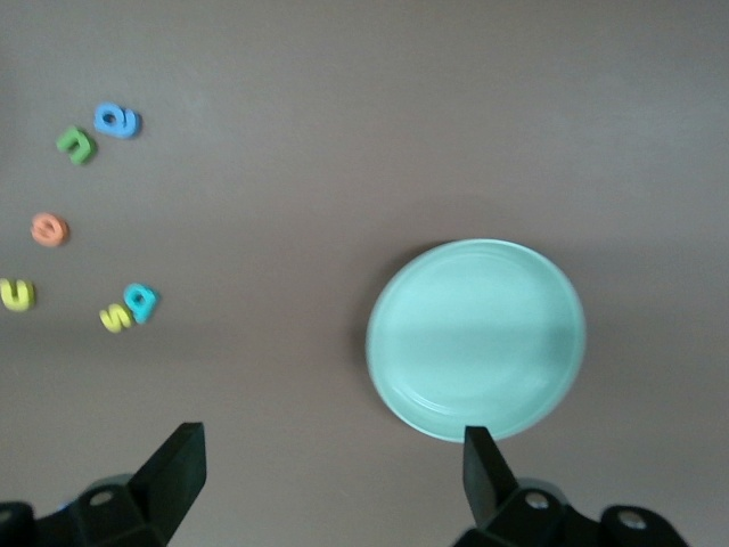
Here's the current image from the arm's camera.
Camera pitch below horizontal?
Approximately 78°
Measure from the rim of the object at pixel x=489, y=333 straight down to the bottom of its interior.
Approximately 0.02 m
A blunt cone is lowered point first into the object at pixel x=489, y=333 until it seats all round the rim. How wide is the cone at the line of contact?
Approximately 0.19 m
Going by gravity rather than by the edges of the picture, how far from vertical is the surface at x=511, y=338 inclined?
Approximately 88°
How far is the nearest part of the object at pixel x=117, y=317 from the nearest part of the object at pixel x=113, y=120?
Approximately 0.15 m
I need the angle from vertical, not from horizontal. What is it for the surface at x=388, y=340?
Approximately 66°
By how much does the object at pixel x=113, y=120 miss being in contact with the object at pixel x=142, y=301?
Approximately 0.13 m
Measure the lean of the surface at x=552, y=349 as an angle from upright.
Approximately 65°
